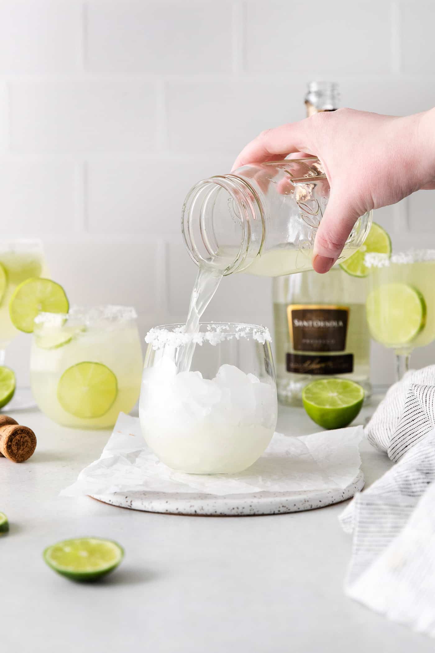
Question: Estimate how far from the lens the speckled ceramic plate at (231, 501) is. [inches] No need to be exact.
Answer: 26

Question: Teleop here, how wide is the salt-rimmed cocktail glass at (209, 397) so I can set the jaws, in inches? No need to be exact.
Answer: 4

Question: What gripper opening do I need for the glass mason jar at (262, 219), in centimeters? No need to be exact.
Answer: 8

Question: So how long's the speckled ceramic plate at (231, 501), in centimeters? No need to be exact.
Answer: 18

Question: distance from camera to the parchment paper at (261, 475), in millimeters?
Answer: 716

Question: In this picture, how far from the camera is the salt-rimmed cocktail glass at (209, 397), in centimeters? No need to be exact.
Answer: 69

